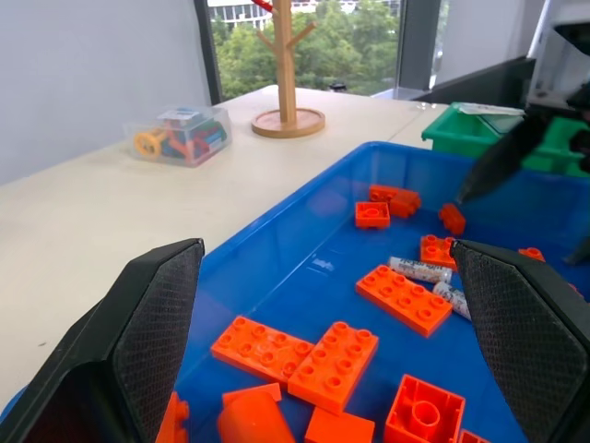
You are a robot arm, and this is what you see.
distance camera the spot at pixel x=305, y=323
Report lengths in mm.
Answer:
249 mm
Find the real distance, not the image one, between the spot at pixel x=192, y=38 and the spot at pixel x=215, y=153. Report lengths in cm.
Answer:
49.9 cm
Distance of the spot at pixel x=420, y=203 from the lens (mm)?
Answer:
361 mm
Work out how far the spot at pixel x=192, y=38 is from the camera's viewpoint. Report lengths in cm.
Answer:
87.4 cm
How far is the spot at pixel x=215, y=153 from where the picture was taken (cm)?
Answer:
54.1 cm
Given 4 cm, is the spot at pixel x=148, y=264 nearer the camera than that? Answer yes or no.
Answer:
no
